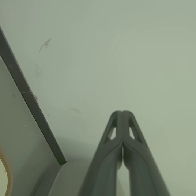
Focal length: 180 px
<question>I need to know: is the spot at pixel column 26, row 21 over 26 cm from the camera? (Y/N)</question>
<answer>Y</answer>
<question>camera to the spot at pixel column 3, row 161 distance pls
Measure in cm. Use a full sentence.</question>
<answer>The spot at pixel column 3, row 161 sits 43.4 cm from the camera.</answer>
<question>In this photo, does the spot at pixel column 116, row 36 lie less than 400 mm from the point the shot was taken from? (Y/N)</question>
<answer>N</answer>
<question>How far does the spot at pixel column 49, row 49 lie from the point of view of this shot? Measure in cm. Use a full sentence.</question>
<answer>The camera is separated from the spot at pixel column 49, row 49 by 58.6 cm.</answer>
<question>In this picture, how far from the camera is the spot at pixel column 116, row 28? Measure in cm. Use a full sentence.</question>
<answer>From the viewpoint of this photo, the spot at pixel column 116, row 28 is 49.2 cm away.</answer>
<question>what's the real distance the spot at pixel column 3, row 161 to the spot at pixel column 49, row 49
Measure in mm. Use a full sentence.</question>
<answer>The distance separating the spot at pixel column 3, row 161 and the spot at pixel column 49, row 49 is roughly 341 mm.</answer>
